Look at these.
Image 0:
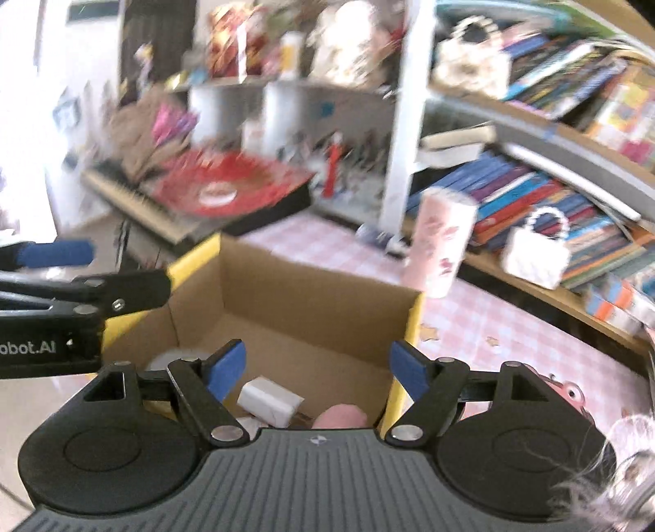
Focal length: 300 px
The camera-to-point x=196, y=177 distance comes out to 26.9in.
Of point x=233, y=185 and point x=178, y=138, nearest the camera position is point x=233, y=185.
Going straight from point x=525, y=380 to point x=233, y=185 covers 26.5in.
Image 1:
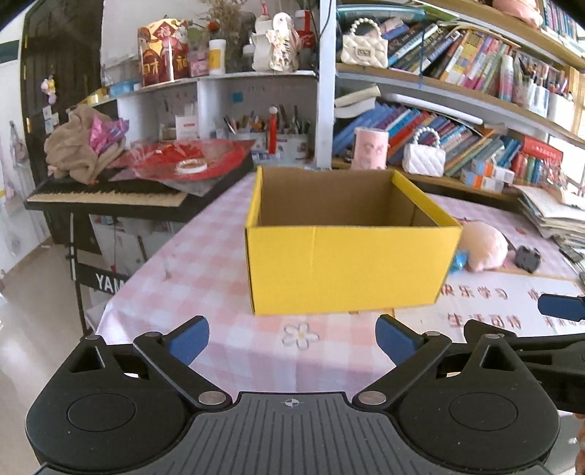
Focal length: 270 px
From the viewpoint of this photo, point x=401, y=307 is 13.0in away.
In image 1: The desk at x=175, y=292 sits 13.6in from the camera.
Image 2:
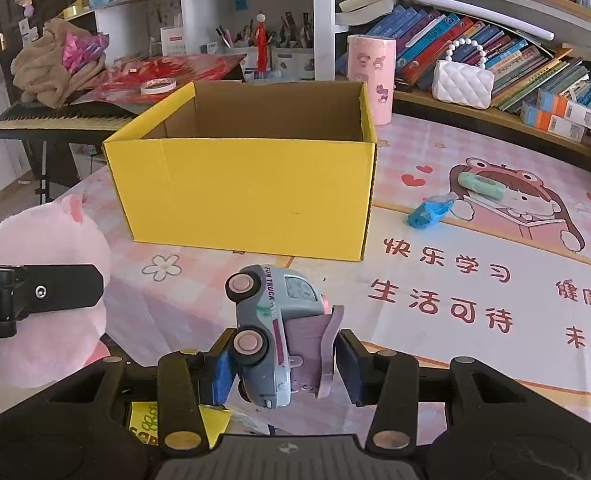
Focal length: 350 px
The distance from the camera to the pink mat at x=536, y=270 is 12.6in.
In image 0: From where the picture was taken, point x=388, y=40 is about 19.0in away.
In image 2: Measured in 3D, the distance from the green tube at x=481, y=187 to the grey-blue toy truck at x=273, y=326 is 16.4in.
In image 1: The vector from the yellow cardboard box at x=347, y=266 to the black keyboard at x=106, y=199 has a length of 27.0in.
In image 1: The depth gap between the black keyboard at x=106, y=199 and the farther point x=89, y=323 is 18.3in.
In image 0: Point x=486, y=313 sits 17.9in from the camera.
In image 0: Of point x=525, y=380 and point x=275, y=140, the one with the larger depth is point x=275, y=140.
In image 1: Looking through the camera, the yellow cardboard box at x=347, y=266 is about 11.2in away.
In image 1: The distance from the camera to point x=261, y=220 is 18.9in.
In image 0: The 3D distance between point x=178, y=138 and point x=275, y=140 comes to 15.3in.
